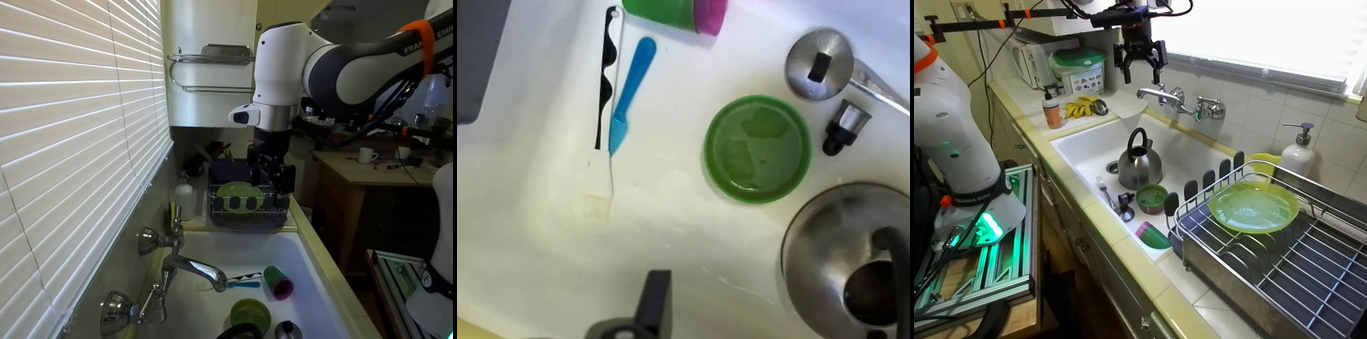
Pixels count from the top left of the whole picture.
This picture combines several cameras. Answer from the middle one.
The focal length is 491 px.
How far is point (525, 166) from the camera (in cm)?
63.7
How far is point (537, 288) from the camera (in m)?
0.67
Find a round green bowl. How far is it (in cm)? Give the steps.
Position in the image: (758, 148)
Opposite edges: (703, 149), (810, 149)
Span in the image = 810 - 703 = 107 px
Actual span ~ 12.7 cm
Depth = focal length * actual span / span in the image = 491 * 12.7 / 107 = 58.3 cm
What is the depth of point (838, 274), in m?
0.53
